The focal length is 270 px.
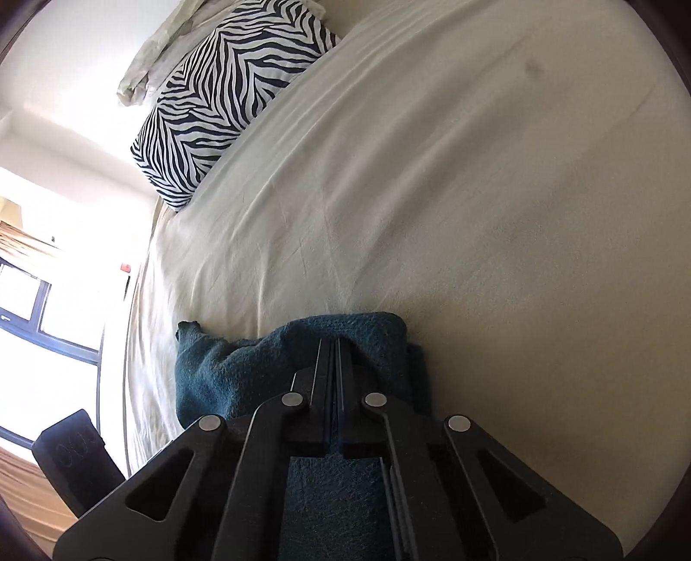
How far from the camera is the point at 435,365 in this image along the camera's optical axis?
0.092 m

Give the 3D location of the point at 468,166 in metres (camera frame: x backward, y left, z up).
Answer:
(-0.105, -0.060, 0.052)

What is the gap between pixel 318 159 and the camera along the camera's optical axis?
189 millimetres

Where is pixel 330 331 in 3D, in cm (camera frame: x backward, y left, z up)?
(-11.7, 0.4, -2.4)

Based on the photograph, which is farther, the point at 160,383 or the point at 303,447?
the point at 160,383

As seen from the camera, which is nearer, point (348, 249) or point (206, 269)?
point (348, 249)

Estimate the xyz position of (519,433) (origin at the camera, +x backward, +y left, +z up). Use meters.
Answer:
(-0.062, -0.060, -0.052)

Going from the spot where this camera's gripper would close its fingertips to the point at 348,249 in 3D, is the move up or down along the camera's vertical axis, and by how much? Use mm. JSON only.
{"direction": "up", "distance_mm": 52}

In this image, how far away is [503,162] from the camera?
0.094 m

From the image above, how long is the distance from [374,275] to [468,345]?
5.5 cm

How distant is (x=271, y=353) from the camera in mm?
128

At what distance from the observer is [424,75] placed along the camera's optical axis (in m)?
0.137

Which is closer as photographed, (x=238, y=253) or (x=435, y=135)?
(x=435, y=135)

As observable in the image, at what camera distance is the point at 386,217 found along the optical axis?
129 millimetres

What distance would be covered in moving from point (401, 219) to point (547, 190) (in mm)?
71

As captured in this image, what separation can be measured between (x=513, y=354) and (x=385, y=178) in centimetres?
10.9

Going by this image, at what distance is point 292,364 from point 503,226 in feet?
0.372

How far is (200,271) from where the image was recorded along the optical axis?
0.939 feet

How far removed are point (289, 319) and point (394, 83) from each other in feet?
0.603

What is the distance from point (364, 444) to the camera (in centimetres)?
6.1

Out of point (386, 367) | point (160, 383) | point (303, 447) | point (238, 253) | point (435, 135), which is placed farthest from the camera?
point (160, 383)

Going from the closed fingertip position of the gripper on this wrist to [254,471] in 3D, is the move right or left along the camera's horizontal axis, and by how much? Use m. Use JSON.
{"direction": "left", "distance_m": 0.021}

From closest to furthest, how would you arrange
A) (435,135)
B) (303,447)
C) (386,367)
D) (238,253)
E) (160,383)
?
(303,447)
(386,367)
(435,135)
(238,253)
(160,383)

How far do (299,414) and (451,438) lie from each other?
0.146 ft

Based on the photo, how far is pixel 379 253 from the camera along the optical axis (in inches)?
4.94

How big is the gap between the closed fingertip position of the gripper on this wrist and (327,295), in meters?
0.031

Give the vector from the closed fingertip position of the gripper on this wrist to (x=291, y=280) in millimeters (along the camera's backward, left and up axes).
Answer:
(-36, 32, 35)
